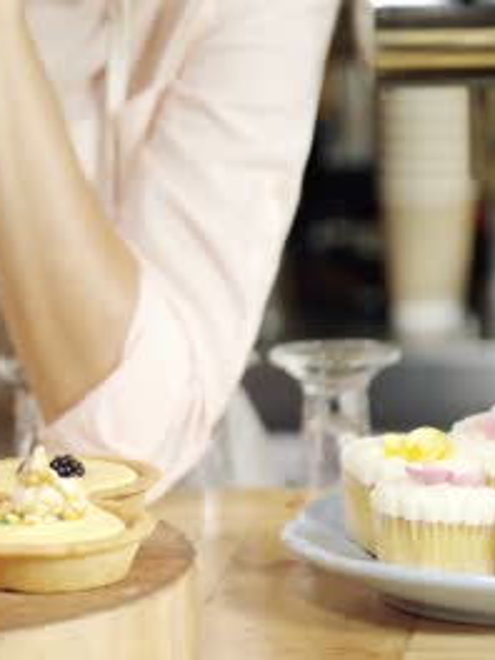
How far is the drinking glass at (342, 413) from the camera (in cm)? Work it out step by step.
Edges: (313, 339), (313, 497)
Actual size ≈ 7.0 cm
Size in pixels = 497 - 339 = 158 px
Focal length ≈ 3280 px
Depth = focal length × actual size / size in pixels = 3280 × 7.0 / 158 = 145.3 cm
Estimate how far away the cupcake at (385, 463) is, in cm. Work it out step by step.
Edges: (372, 436), (372, 552)
Actual size ≈ 4.5 cm
Size in pixels = 552 - 436 = 116 px
Depth = focal length × actual size / size in pixels = 3280 × 4.5 / 116 = 127.2 cm
